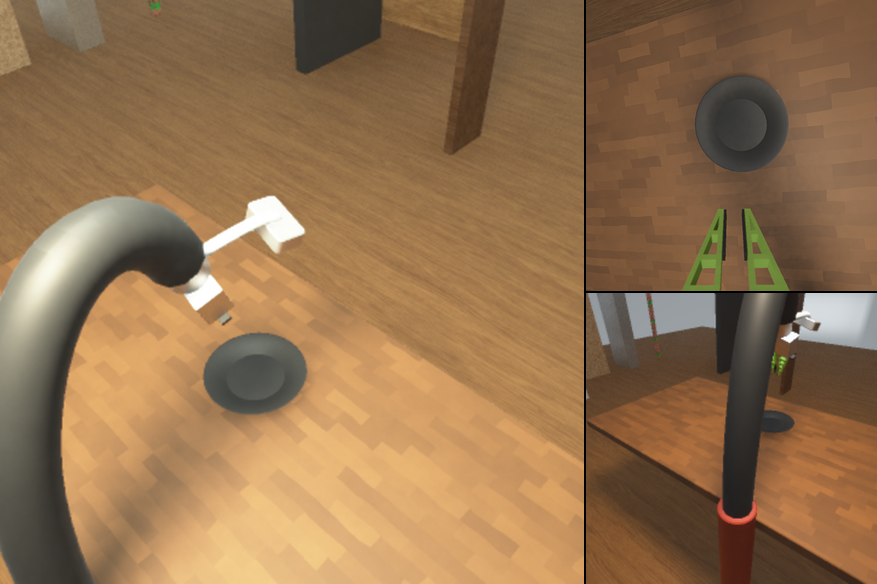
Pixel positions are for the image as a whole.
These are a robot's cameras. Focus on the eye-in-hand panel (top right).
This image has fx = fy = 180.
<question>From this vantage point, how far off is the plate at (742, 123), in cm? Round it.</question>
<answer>33 centimetres</answer>
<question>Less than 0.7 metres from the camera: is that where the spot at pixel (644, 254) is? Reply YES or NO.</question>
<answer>YES</answer>
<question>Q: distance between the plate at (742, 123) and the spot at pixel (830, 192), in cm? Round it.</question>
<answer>19 centimetres</answer>
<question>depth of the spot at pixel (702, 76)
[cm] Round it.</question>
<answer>34 centimetres</answer>
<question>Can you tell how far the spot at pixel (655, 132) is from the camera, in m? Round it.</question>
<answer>0.38 metres</answer>
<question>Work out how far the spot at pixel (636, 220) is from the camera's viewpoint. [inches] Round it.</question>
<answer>17 inches</answer>
